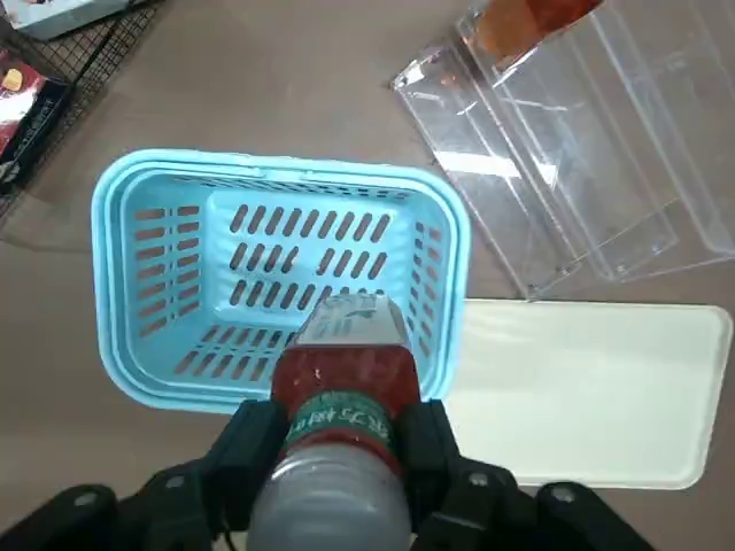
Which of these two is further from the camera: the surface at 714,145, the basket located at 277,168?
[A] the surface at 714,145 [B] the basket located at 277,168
A

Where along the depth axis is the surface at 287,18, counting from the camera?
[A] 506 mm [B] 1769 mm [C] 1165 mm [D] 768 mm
A

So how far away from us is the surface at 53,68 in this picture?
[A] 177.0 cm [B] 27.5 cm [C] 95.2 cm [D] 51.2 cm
D

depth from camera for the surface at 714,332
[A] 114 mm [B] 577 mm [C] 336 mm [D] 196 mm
B

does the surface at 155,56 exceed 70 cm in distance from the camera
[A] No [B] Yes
A

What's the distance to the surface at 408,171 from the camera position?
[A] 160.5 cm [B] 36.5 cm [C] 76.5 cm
B

